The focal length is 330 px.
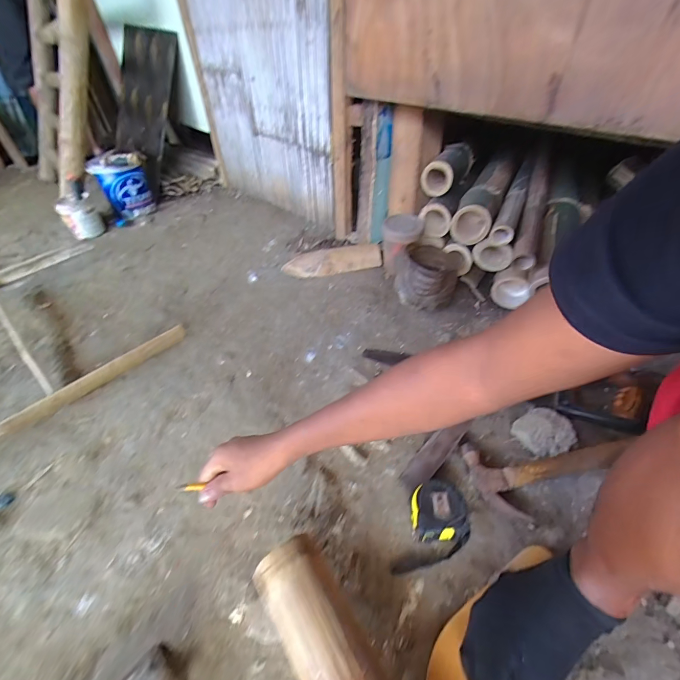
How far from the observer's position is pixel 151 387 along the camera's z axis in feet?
2.303

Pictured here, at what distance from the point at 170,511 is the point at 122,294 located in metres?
0.741

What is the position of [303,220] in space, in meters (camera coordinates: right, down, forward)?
(-0.133, -0.442, 1.229)

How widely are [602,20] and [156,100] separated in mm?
1621

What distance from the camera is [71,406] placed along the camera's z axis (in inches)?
26.73

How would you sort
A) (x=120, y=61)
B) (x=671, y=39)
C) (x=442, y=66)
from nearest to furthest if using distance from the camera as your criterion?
1. (x=671, y=39)
2. (x=442, y=66)
3. (x=120, y=61)

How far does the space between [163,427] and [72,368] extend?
326 mm

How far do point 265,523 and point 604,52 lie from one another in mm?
852

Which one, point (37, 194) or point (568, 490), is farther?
point (37, 194)

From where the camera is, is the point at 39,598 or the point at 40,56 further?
the point at 40,56

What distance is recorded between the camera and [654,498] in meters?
0.181

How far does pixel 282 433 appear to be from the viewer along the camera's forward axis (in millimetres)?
384

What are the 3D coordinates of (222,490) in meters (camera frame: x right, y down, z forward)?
(-0.142, 0.182, 0.404)

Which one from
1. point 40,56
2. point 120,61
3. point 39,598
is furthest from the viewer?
point 120,61

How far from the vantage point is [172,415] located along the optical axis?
2.148 feet

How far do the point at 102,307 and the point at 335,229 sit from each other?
751 mm

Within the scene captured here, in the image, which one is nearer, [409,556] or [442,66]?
[409,556]

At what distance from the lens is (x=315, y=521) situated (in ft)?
1.643

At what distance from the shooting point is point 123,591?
46.6 cm

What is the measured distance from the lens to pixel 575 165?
97.9cm

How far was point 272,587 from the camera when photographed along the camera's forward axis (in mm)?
367

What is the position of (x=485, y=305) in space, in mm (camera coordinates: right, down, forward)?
(380, -90, 867)

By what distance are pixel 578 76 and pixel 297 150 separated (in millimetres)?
813
